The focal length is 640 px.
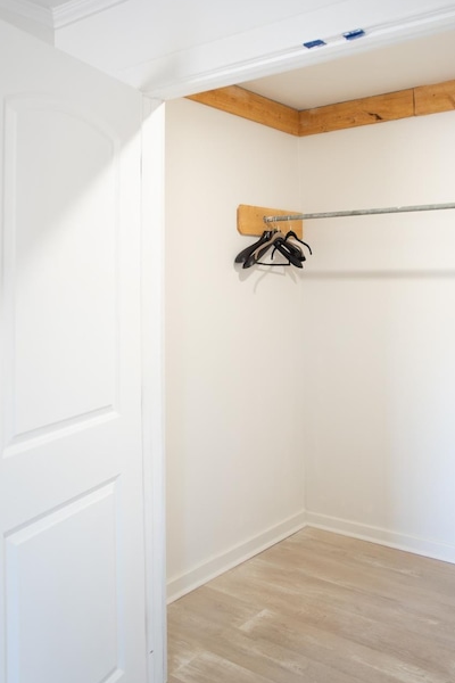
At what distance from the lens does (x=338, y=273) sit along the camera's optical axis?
12.0 feet

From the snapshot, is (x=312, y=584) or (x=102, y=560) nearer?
(x=102, y=560)

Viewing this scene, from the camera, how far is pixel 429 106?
3155mm

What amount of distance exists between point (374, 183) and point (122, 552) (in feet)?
7.67

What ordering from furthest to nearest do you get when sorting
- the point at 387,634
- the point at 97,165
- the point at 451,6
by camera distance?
the point at 387,634 → the point at 97,165 → the point at 451,6

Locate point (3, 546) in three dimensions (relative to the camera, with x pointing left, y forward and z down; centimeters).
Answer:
(54, 164, 49)

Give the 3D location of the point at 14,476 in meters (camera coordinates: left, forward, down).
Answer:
(0.52, 1.65, 0.33)

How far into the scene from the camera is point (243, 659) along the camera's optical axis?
2.61m

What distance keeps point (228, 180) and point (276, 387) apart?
1.21 meters

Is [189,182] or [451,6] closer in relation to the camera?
[451,6]

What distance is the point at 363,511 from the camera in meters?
3.67

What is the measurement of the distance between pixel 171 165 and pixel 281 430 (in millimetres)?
1653

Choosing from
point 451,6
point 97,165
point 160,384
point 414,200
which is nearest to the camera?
point 451,6

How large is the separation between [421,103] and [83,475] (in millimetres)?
2508

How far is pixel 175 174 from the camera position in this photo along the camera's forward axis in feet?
9.69

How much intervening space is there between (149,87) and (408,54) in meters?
1.31

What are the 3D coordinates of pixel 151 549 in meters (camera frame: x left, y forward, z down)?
(0.26, 2.33, 0.71)

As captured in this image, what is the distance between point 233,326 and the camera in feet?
11.0

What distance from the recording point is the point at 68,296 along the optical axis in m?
1.83

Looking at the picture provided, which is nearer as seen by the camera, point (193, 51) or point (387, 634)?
point (193, 51)

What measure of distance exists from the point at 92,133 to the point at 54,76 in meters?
0.22

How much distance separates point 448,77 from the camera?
3.04m

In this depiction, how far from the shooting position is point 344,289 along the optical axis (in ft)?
11.9
